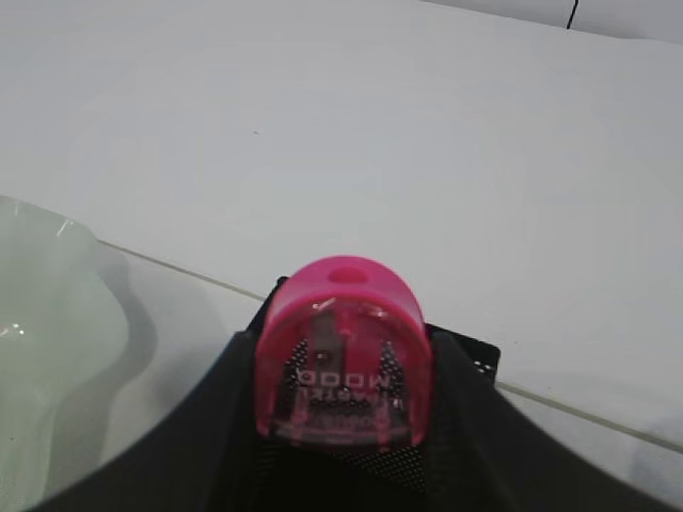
Need to know the nearer one: the surface at (52, 114) or the surface at (276, 360). Tell me briefly.
Looks like the surface at (276, 360).
depth from camera for the pink pencil sharpener @ (344, 346)
I need it in cm. Roughly is fine. Answer in a sentence.
The pink pencil sharpener @ (344, 346) sits about 10 cm away.
Please tell me the depth of the surface at (523, 319) as seen from the camera. I need it in cm. Roughly is fine. Tell me briefly.
Around 30 cm.
